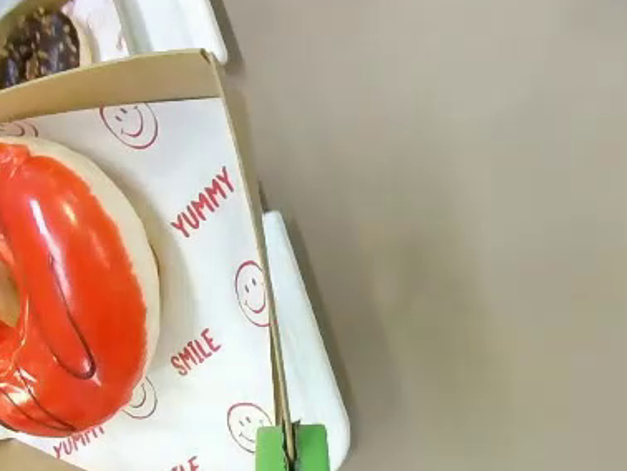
Say which is nearer to the lens: the red-glazed donut at (32, 291) or the cardboard box at (219, 373). Answer in JSON. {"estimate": "red-glazed donut"}
Let me know the depth of the point at (616, 226). (Unit: m) Answer in JSON. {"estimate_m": 0.317}
Please determine how far apart the red-glazed donut at (32, 291) and the point at (616, 226) are. (Unit: m) Answer in JSON. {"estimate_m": 0.303}
Which is nearest the camera out of the point at (105, 365) and the point at (458, 169)? Answer in JSON. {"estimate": "point at (105, 365)"}
